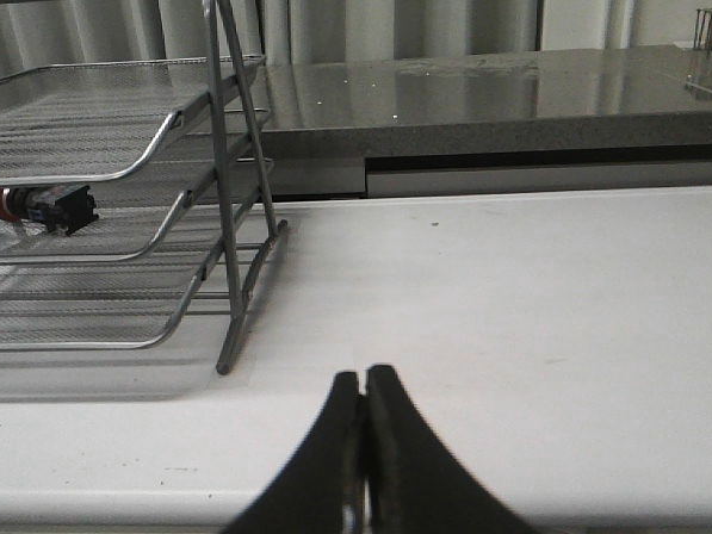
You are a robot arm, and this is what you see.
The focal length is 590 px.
Query: Report the depth value at the point at <574, 316>. Use cm.
Result: 48.5 cm
Query: How much farther from the viewer is the point at <127, 42> than the point at <637, 213>, in cm?
Result: 83.8 cm
Query: Depth of the point at <526, 467> from the viewer, in cm?
Result: 34.8 cm
Query: Out of the point at <97, 296> and the point at <285, 20>, which one is the farther away?
Result: the point at <285, 20>
Query: Report the depth value at the point at <428, 373>. Use cm.
Result: 43.0 cm
Query: distance the point at <428, 373> and the point at <526, 467>
Use cm.
Result: 10.2 cm
Query: The point at <97, 296> and the point at <637, 213>: distance, in cm?
Result: 57.2 cm
